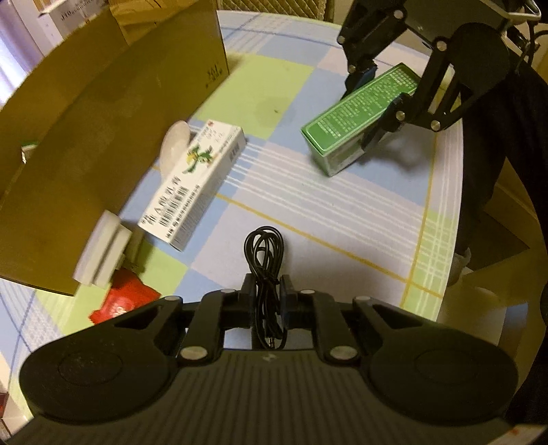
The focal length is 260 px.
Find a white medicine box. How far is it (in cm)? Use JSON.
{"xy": [195, 181], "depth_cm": 20.8}
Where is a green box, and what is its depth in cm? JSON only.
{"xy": [356, 113], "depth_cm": 17.7}
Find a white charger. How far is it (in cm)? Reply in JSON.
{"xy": [103, 250], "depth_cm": 16.2}
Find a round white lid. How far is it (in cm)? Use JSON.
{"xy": [175, 144], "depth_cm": 23.9}
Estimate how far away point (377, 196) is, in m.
0.220
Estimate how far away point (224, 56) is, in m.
0.269
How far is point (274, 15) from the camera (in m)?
0.375
